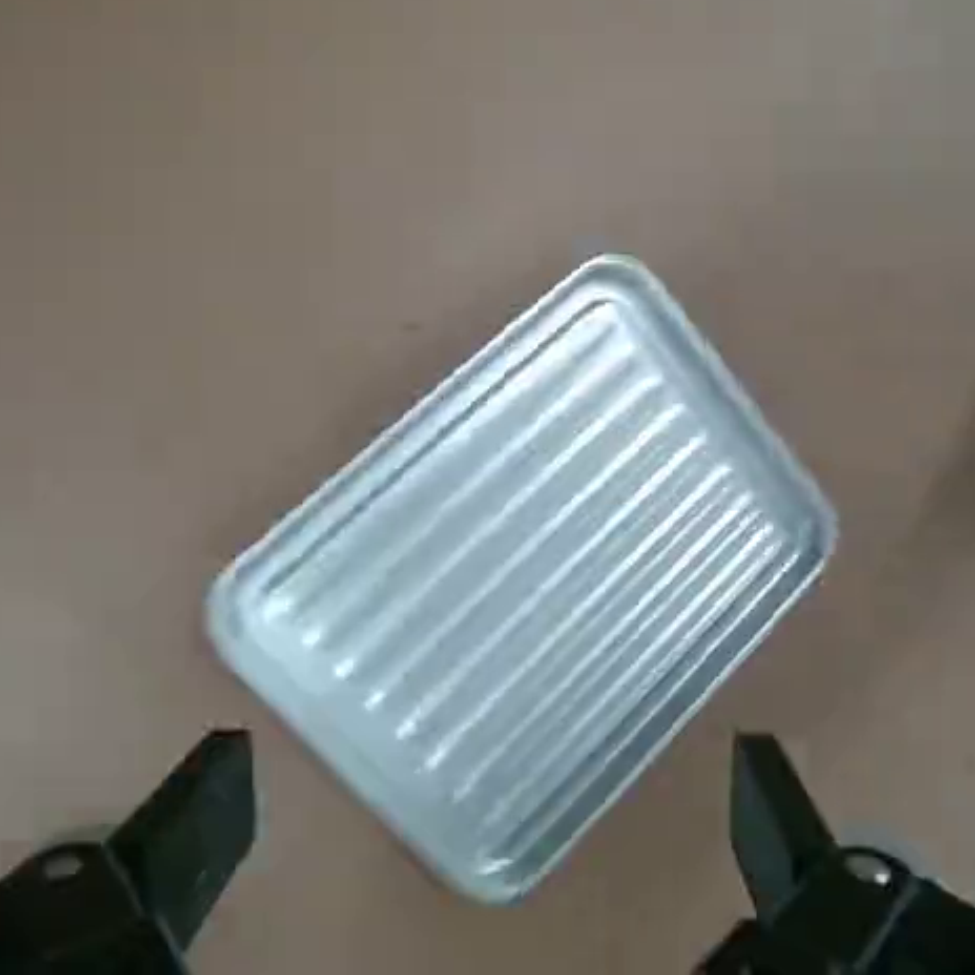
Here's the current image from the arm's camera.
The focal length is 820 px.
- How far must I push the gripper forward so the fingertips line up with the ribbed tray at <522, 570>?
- About 22.8cm.
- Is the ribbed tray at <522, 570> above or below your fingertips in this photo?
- Above.
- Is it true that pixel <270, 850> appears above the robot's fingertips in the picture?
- No.
